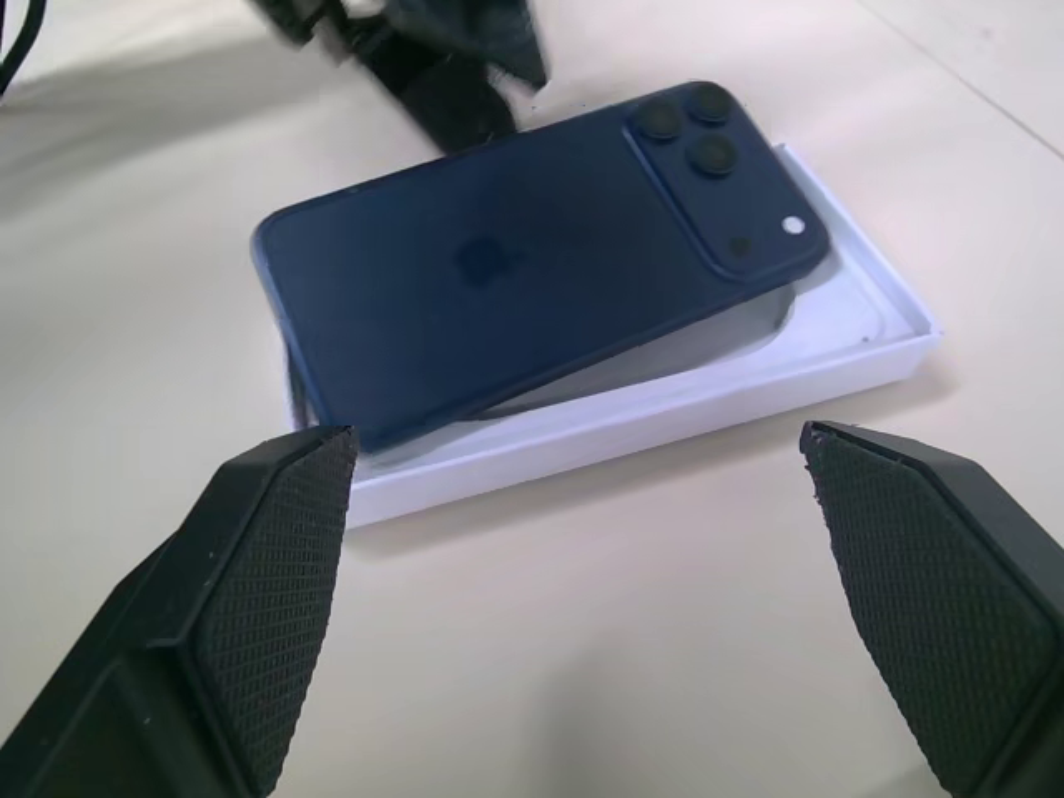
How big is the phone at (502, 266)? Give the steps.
Physical span ~ 15.9 cm
Opposite edges: (287, 345), (779, 166)
Span in the image = sqrt((779 - 287)**2 + (345 - 166)**2) = 524 px
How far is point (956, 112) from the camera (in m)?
0.267
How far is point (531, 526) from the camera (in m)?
0.169
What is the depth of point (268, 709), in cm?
6.8
